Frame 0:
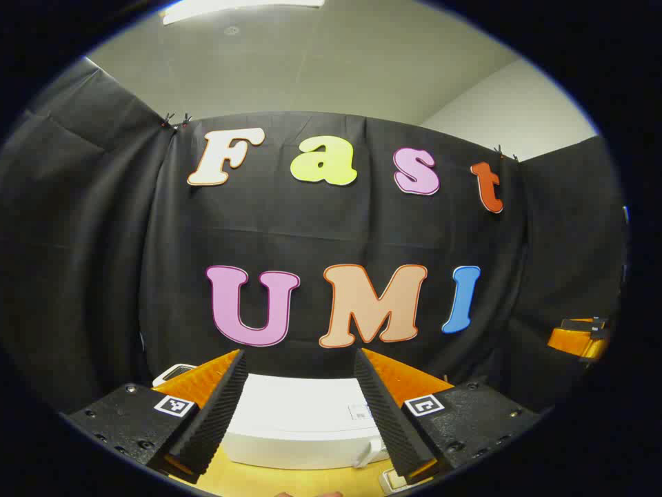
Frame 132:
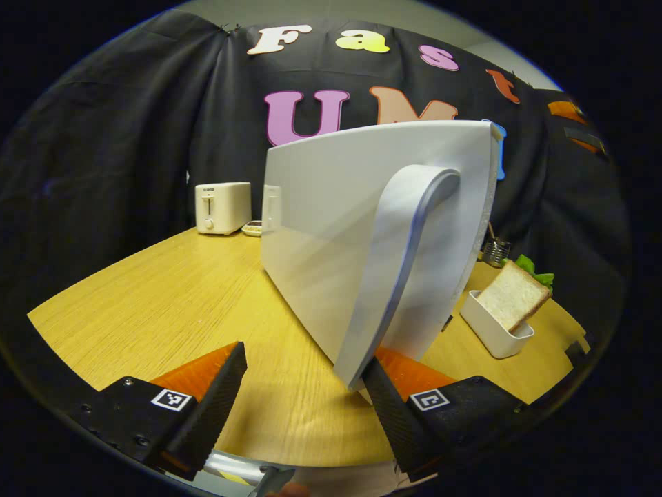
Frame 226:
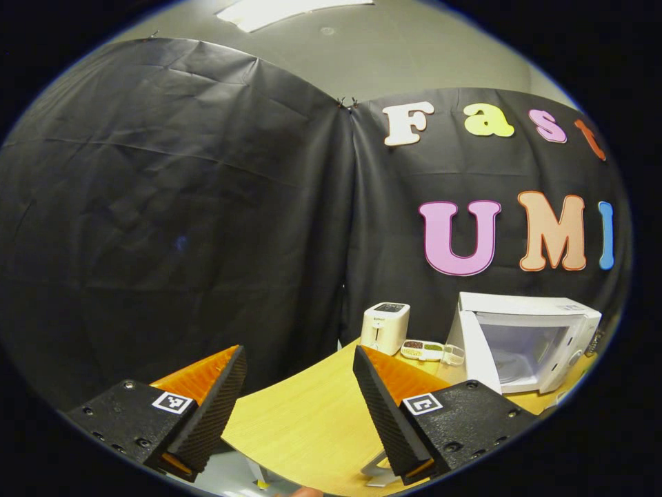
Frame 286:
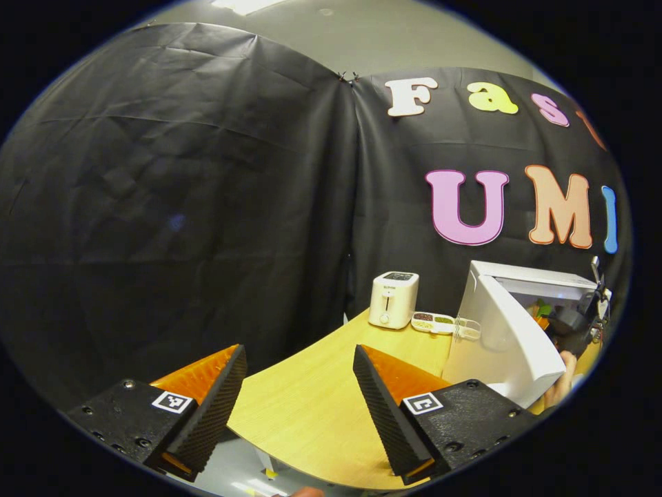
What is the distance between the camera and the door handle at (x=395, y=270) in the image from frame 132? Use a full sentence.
The z-distance from the camera to the door handle at (x=395, y=270) in the image from frame 132 is 85 millimeters.

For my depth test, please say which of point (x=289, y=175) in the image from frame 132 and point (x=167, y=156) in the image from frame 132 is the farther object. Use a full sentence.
Between point (x=289, y=175) in the image from frame 132 and point (x=167, y=156) in the image from frame 132, the greater distance from the camera belongs to point (x=167, y=156) in the image from frame 132.

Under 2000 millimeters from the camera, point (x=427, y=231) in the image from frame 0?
Yes.

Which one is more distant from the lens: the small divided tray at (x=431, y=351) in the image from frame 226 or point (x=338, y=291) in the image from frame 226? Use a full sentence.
From the camera's viewpoint, the farther of the small divided tray at (x=431, y=351) in the image from frame 226 and point (x=338, y=291) in the image from frame 226 is point (x=338, y=291) in the image from frame 226.

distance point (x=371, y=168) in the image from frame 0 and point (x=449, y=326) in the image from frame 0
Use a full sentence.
The real-world distance between point (x=371, y=168) in the image from frame 0 and point (x=449, y=326) in the image from frame 0 is approximately 674 millimeters.

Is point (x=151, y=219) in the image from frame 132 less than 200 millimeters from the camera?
No.

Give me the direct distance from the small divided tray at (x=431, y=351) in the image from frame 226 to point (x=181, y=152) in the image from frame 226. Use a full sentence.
In the real scene, the small divided tray at (x=431, y=351) in the image from frame 226 and point (x=181, y=152) in the image from frame 226 are separated by 893 millimeters, point to point.

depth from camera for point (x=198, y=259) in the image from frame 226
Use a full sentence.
The camera is separated from point (x=198, y=259) in the image from frame 226 by 410 millimeters.

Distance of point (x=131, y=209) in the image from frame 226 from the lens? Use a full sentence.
The z-distance from the camera to point (x=131, y=209) in the image from frame 226 is 294 millimeters.

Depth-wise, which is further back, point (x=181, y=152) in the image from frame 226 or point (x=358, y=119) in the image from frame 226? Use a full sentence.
In terms of distance to the camera, between point (x=181, y=152) in the image from frame 226 and point (x=358, y=119) in the image from frame 226 the larger belongs to point (x=358, y=119) in the image from frame 226.

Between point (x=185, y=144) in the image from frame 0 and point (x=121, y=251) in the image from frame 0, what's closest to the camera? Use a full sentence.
For point (x=185, y=144) in the image from frame 0 versus point (x=121, y=251) in the image from frame 0, closer to the camera is point (x=121, y=251) in the image from frame 0.

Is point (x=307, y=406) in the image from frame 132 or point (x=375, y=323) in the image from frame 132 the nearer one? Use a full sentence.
From the camera's viewpoint, the closer of point (x=307, y=406) in the image from frame 132 and point (x=375, y=323) in the image from frame 132 is point (x=375, y=323) in the image from frame 132.

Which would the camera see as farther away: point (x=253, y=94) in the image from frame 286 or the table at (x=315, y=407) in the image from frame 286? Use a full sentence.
Of point (x=253, y=94) in the image from frame 286 and the table at (x=315, y=407) in the image from frame 286, the camera is farther from point (x=253, y=94) in the image from frame 286.

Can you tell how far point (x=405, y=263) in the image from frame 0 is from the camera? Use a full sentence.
From the lens, point (x=405, y=263) in the image from frame 0 is about 653 millimeters away.

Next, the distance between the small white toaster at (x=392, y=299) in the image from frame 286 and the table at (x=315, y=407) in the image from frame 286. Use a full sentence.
Between the small white toaster at (x=392, y=299) in the image from frame 286 and the table at (x=315, y=407) in the image from frame 286, the distance is 356 millimeters.

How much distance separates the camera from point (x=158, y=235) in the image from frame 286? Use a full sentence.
The camera sees point (x=158, y=235) in the image from frame 286 at a depth of 318 millimeters.

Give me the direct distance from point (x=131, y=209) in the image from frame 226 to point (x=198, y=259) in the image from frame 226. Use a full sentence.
The distance separating point (x=131, y=209) in the image from frame 226 and point (x=198, y=259) in the image from frame 226 is roughly 197 millimeters.

